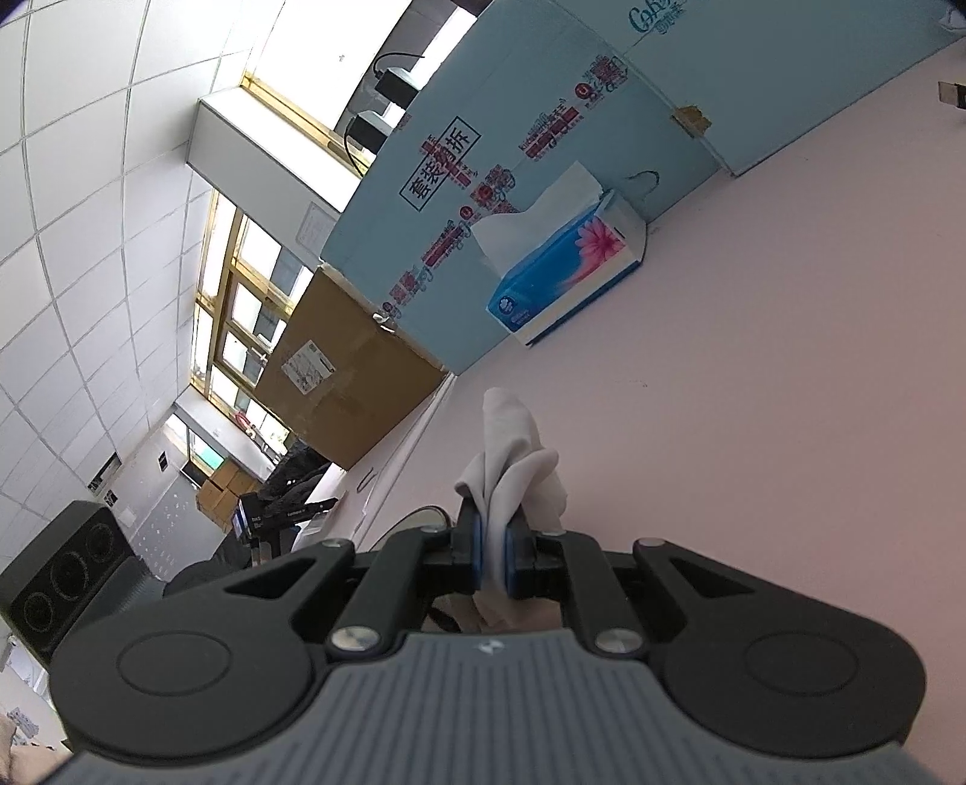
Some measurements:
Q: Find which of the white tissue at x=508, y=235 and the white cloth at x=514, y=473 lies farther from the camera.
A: The white tissue.
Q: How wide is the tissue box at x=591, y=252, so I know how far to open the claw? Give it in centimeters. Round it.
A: 7 cm.
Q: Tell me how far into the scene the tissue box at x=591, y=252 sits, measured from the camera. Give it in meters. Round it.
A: 0.37 m.
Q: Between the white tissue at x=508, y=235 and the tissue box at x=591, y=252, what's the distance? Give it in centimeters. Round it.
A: 12 cm.
